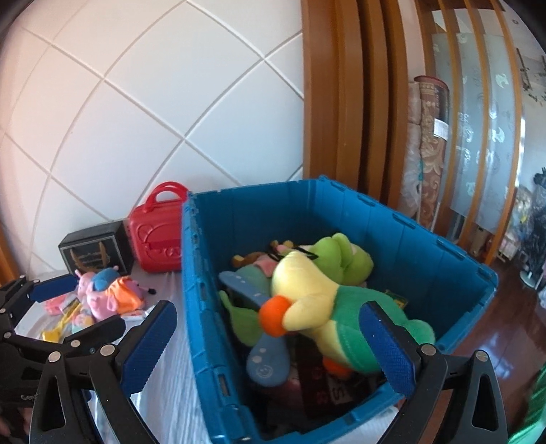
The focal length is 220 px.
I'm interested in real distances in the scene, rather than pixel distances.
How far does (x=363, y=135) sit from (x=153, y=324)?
88.8 cm

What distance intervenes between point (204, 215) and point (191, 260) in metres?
0.307

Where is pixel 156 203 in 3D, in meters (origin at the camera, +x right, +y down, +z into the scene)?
(-0.373, -0.063, 0.644)

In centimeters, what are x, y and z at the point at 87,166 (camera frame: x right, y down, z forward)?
(-66.8, -21.8, 57.9)

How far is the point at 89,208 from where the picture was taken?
24.97 inches

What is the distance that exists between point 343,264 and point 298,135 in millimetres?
597

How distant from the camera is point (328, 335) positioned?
0.186 metres

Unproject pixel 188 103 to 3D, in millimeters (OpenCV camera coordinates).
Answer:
(-283, -408, 640)

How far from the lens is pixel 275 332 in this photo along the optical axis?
19.6 cm

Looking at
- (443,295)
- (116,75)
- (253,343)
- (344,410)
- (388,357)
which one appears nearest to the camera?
(388,357)

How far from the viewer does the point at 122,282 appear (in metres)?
0.500

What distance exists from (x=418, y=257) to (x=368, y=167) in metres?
0.550

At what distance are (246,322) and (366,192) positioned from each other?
0.754 metres

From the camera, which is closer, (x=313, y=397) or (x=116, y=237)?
(x=313, y=397)

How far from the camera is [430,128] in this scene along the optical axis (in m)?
0.824

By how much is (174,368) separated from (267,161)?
28.86 inches

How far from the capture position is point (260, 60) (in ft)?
2.129

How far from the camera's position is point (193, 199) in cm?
47.9

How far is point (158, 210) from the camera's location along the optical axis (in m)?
0.613

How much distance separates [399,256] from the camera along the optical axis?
1.271 ft

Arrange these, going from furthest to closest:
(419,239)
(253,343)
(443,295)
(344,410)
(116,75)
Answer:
1. (116,75)
2. (419,239)
3. (443,295)
4. (253,343)
5. (344,410)

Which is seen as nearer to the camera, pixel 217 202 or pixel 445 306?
pixel 445 306
